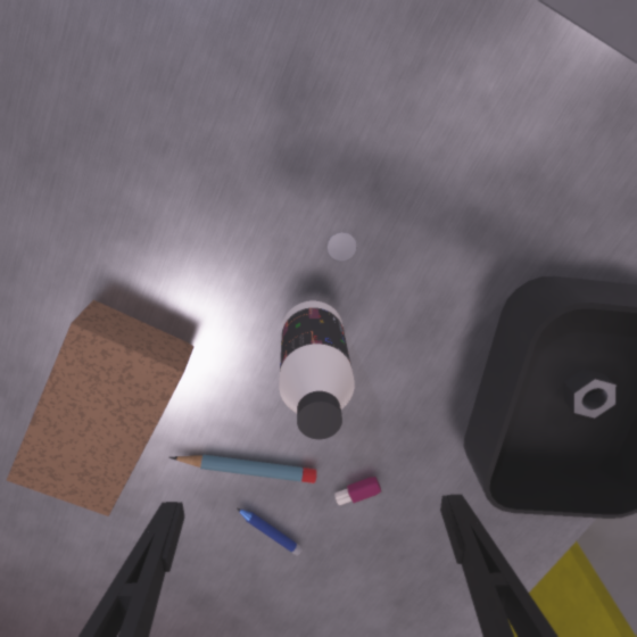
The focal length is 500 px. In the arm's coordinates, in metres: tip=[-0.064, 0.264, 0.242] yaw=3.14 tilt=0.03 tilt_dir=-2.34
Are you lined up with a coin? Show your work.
Coin: at (341, 246)
Spot straight below the gripper: (300, 232)
Offset right in the image ≈ 0.034 m
Offset up in the image ≈ -0.011 m
Image right, in the arm's axes = (cos(yaw), sin(yaw)) = (cos(3.14), sin(3.14)) = (-1.000, 0.002)
Image up, in the arm's axes = (-sin(yaw), cos(yaw)) = (-0.002, -1.000)
Move = offset right × image right + offset up × image up = 0.034 × (-1.000, 0.002) + (-0.011) × (-0.002, -1.000) = (-0.034, 0.011) m
Goal = tip + move = (-0.064, 0.264) + (-0.034, 0.011) = (-0.098, 0.275) m
Distance to move = √((-0.034)² + 0.011²) = 0.036 m
Lined up (within 0.02 m)? 0.036 ≥ 0.02, so no
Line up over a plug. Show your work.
Plug: at (358, 490)
Spot straight below the gripper: (300, 232)
Offset right in the image ≈ 0.053 m
Offset up in the image ≈ -0.269 m
Image right, in the arm's axes = (cos(yaw), sin(yaw)) = (cos(3.14), sin(3.14)) = (-1.000, 0.002)
Image up, in the arm's axes = (-sin(yaw), cos(yaw)) = (-0.002, -1.000)
Move = offset right × image right + offset up × image up = 0.053 × (-1.000, 0.002) + (-0.269) × (-0.002, -1.000) = (-0.052, 0.269) m
Goal = tip + move = (-0.064, 0.264) + (-0.052, 0.269) = (-0.116, 0.533) m
Distance to move = √((-0.052)² + 0.269²) = 0.274 m
Already lined up (within 0.02 m)? 0.274 ≥ 0.02, so no
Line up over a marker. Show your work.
Marker: at (250, 468)
Spot straight below the gripper: (300, 232)
Offset right in the image ≈ -0.056 m
Offset up in the image ≈ -0.235 m
Image right, in the arm's axes = (cos(yaw), sin(yaw)) = (cos(3.14), sin(3.14)) = (-1.000, 0.002)
Image up, in the arm's axes = (-sin(yaw), cos(yaw)) = (-0.002, -1.000)
Move = offset right × image right + offset up × image up = -0.056 × (-1.000, 0.002) + (-0.235) × (-0.002, -1.000) = (0.056, 0.235) m
Goal = tip + move = (-0.064, 0.264) + (0.056, 0.235) = (-0.008, 0.499) m
Distance to move = √(0.056² + 0.235²) = 0.242 m
Already lined up (within 0.02 m)? 0.242 ≥ 0.02, so no
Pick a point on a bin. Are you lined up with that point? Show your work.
Bin: at (543, 425)
Spot straight below the gripper: (300, 232)
Offset right in the image ≈ 0.240 m
Offset up in the image ≈ -0.204 m
Image right, in the arm's axes = (cos(yaw), sin(yaw)) = (cos(3.14), sin(3.14)) = (-1.000, 0.002)
Image up, in the arm's axes = (-sin(yaw), cos(yaw)) = (-0.002, -1.000)
Move = offset right × image right + offset up × image up = 0.240 × (-1.000, 0.002) + (-0.204) × (-0.002, -1.000) = (-0.240, 0.204) m
Goal = tip + move = (-0.064, 0.264) + (-0.240, 0.204) = (-0.304, 0.468) m
Distance to move = √((-0.240)² + 0.204²) = 0.315 m
Lined up (within 0.02 m)? 0.315 ≥ 0.02, so no
